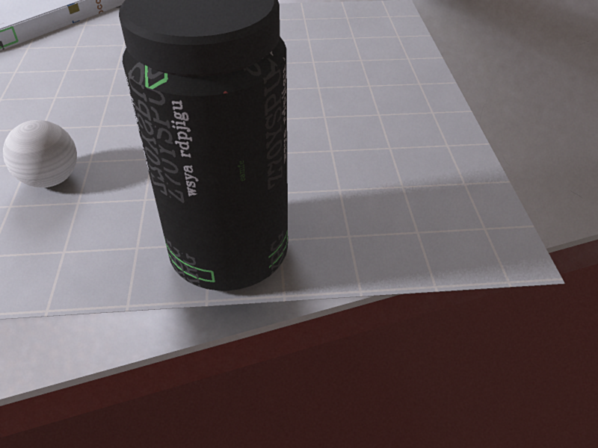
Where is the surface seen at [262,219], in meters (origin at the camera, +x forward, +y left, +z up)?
(0.250, 0.016, 0.002)

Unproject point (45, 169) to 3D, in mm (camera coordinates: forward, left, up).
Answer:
(313, 144, 31)

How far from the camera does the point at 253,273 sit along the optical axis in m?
0.27

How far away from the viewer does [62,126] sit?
38.1 centimetres

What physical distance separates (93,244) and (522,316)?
994 mm

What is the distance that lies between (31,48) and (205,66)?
1.124 ft

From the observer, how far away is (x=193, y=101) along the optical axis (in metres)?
0.20

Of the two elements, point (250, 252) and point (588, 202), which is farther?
point (588, 202)

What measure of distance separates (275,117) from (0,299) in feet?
0.56

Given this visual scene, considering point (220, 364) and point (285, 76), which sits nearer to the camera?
point (285, 76)

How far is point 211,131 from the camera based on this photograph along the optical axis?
0.676 feet

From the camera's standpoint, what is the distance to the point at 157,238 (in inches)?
12.10

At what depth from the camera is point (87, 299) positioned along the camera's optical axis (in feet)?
0.91

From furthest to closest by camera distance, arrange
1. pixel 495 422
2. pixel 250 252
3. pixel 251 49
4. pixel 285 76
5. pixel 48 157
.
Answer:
pixel 495 422 → pixel 48 157 → pixel 250 252 → pixel 285 76 → pixel 251 49

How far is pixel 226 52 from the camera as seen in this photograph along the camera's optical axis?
0.619ft

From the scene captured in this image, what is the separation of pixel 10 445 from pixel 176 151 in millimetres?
910

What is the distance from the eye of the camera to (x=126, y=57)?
210mm
